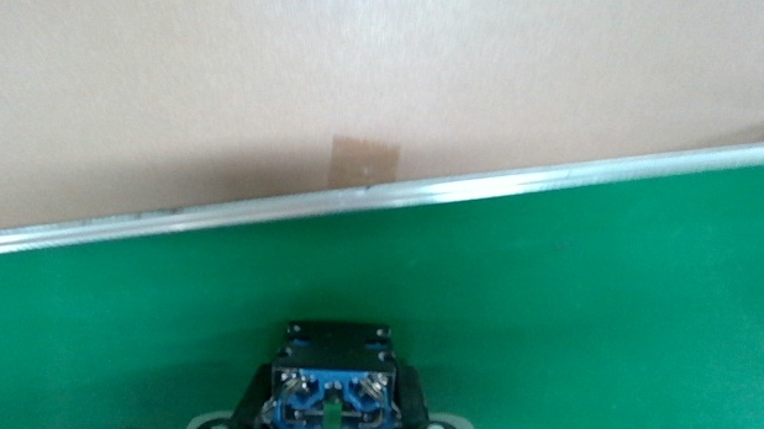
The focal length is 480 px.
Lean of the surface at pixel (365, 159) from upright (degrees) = 90
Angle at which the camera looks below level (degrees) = 75
